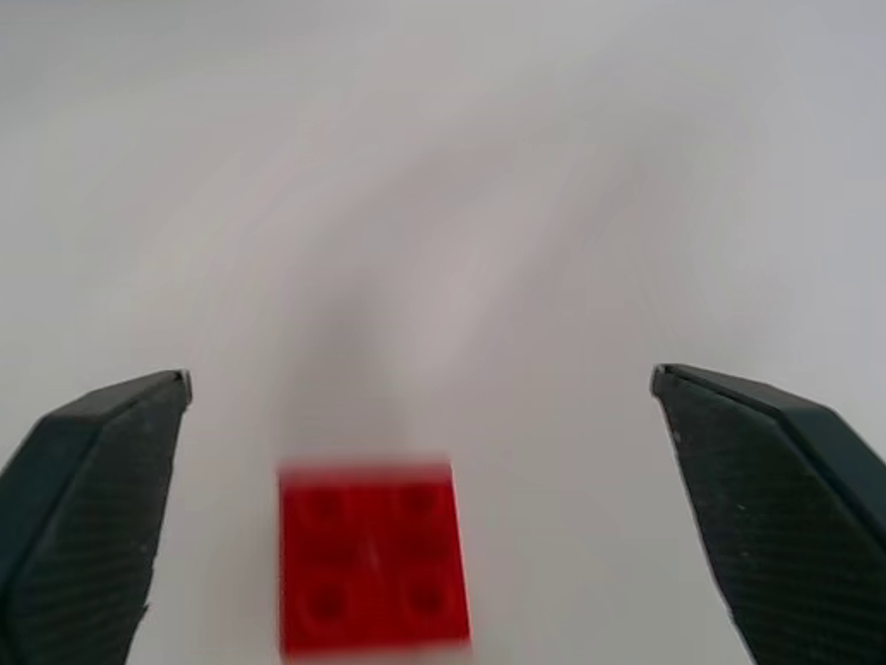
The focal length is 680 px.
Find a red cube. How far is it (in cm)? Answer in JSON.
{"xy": [372, 561], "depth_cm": 11.8}
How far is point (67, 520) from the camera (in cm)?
6.4
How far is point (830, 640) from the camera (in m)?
0.07
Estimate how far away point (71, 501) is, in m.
0.07
